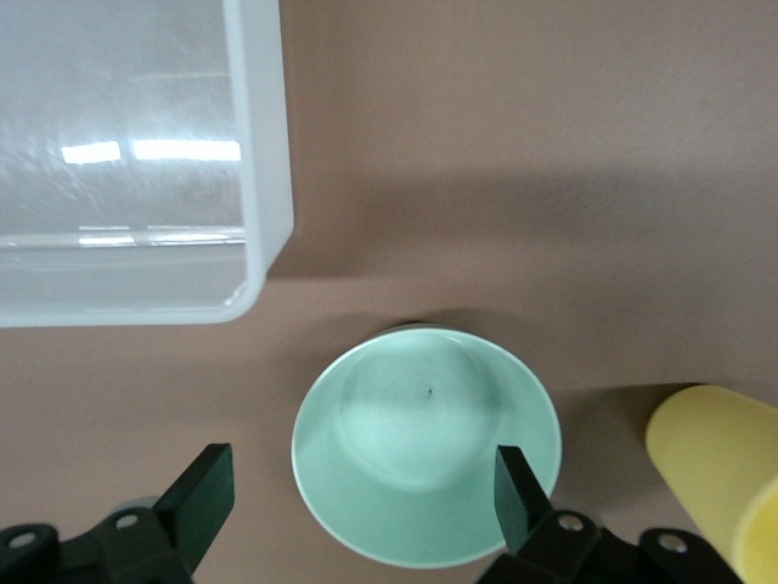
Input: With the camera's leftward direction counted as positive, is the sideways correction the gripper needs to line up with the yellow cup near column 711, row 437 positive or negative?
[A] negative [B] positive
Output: [A]
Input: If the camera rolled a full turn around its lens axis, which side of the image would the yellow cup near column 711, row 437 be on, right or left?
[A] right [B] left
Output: [A]
